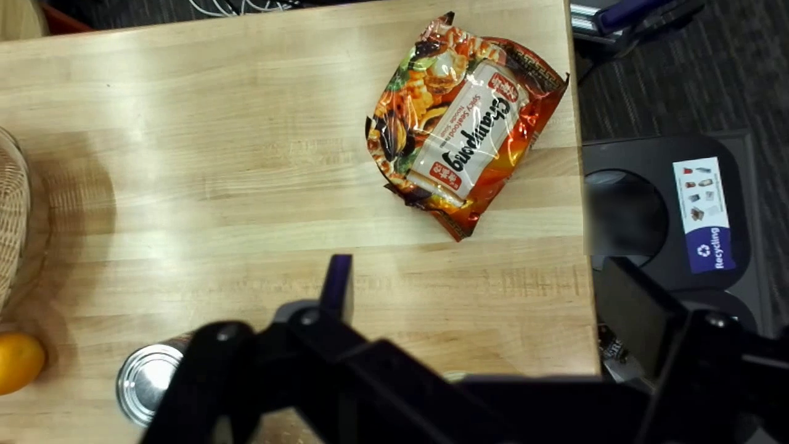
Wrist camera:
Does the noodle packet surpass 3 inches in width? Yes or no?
Yes
